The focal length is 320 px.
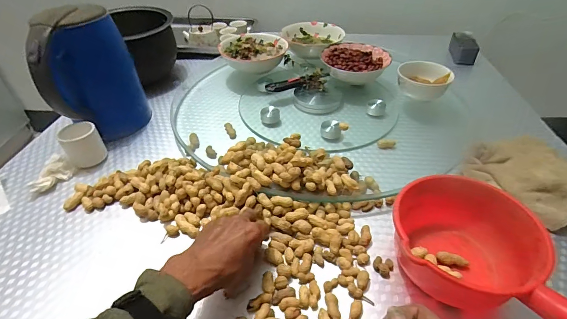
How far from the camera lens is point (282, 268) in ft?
1.42

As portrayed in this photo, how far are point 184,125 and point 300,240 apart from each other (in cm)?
38.7

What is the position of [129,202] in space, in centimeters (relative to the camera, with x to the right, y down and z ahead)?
(-25.7, 7.2, 53.1)

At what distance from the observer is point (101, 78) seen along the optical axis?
0.64 m

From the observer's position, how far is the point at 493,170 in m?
0.53

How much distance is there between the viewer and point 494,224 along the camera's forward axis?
1.463 feet

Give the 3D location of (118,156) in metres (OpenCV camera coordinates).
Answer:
(-0.330, -0.006, 0.639)

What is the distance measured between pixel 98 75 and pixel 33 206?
269mm

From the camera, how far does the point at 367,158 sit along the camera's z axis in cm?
62.5

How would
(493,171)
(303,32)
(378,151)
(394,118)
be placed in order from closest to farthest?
(493,171) < (378,151) < (394,118) < (303,32)

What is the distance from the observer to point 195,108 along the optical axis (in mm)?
764

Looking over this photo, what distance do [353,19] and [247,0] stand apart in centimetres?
40.7

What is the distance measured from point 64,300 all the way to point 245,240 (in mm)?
254

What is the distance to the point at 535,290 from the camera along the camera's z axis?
1.098ft

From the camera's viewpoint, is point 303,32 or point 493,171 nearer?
point 493,171

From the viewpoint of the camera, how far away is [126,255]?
45.8 centimetres

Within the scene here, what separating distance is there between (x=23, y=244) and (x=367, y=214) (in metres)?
0.53

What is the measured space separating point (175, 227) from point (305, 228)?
0.20 m

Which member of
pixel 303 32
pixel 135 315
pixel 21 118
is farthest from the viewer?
pixel 21 118

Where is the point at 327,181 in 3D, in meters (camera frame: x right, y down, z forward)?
(0.071, 0.035, 0.512)

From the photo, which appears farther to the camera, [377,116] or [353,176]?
[377,116]

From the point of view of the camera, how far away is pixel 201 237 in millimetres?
388

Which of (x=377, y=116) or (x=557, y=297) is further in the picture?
(x=377, y=116)
